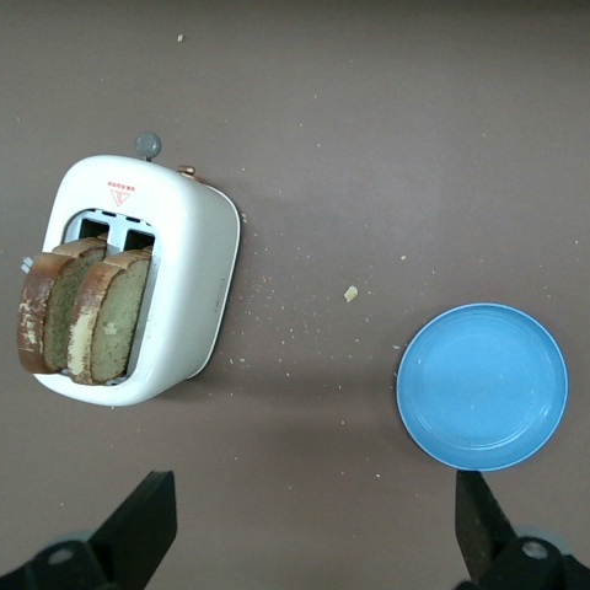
- If the image were cropped to keep only x < width / 2, would the blue plate at (x=483, y=371) be cut out?
- yes
- Suppose someone pokes the toaster at (x=130, y=199) so it slides left in the picture; does it go away from the centre or toward the centre of the frame?
- away from the centre
